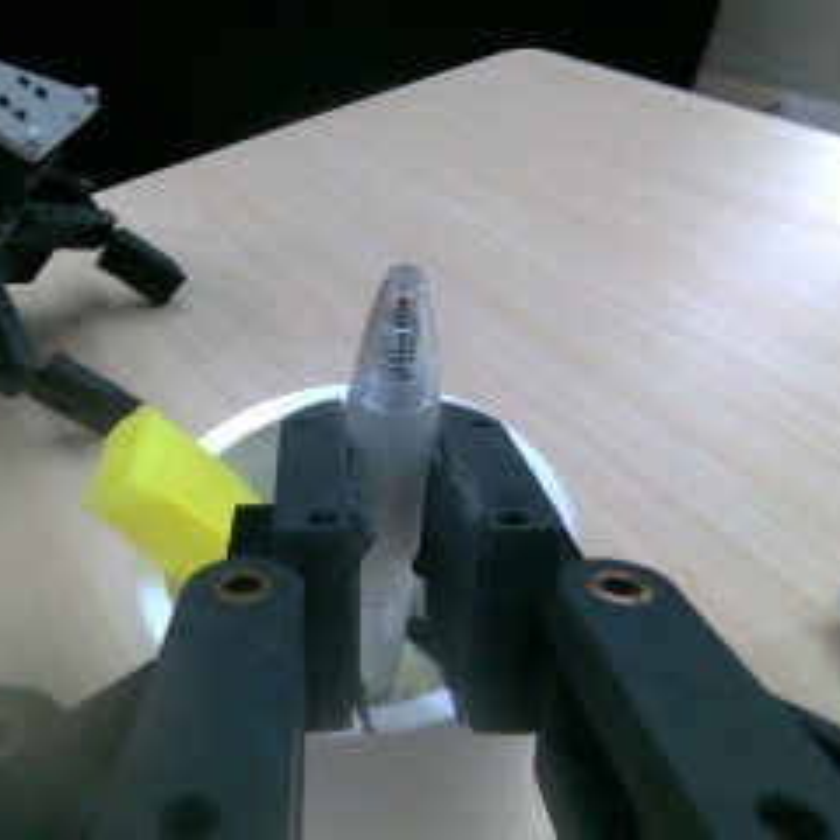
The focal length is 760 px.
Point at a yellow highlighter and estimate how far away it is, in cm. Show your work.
Pixel: (159, 491)
Edges: (123, 537), (205, 455)
Size in pixels = √((205 - 123)² + (537 - 455)²) = 116 px
Physical size ≈ 2.1 cm
Depth = focal length × physical size / size in pixels = 760 × 2.1 / 116 = 13.8 cm
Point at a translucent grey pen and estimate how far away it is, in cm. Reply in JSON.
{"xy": [390, 372], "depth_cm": 9.4}
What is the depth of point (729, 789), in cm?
4.8
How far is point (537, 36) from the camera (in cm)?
112.3
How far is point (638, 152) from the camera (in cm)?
46.5
